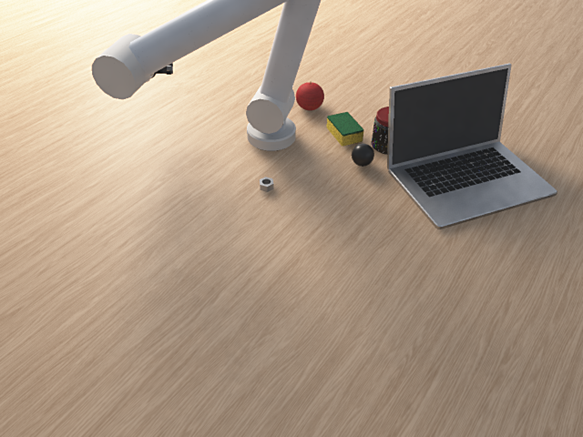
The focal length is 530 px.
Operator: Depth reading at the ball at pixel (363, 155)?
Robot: 1.29 m.
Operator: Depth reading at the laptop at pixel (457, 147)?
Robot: 1.35 m.
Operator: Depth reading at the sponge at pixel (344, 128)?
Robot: 1.38 m.
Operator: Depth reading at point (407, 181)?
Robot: 1.27 m.
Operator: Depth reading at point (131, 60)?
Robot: 1.07 m.
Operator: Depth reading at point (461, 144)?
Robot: 1.35 m.
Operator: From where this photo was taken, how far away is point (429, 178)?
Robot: 1.27 m.
